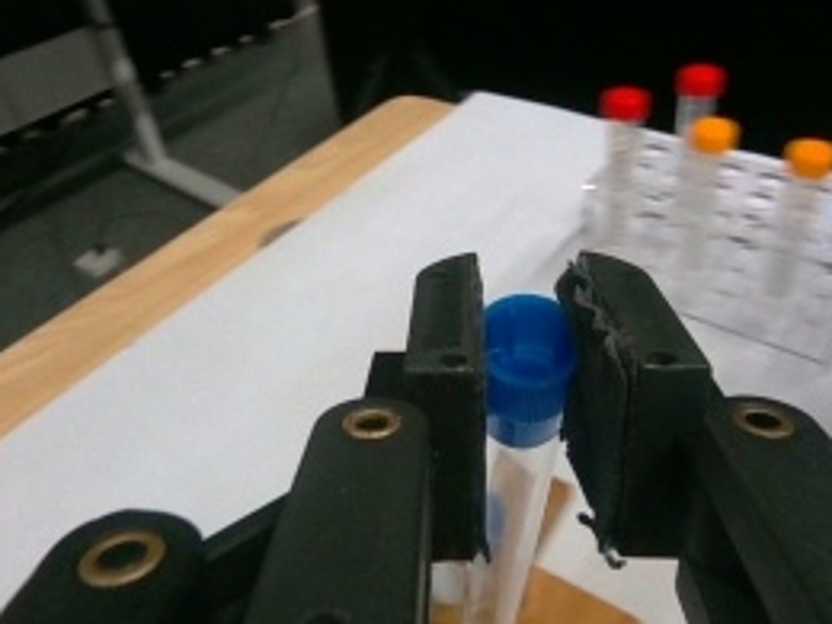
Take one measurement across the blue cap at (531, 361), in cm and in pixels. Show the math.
Actual size ≈ 2.1 cm
Edge pixels: (531, 296), (531, 446)
Size in pixels = 446 - 296 = 150 px
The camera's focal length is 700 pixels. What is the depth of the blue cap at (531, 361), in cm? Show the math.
Depth = focal length * actual size / size in pixels = 700 * 2.1 / 150 = 9.8 cm
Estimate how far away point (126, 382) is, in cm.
40.9
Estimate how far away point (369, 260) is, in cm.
48.4
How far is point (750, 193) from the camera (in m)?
0.396
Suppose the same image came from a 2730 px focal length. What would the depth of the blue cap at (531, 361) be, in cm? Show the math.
Depth = focal length * actual size / size in pixels = 2730 * 2.1 / 150 = 38.2 cm
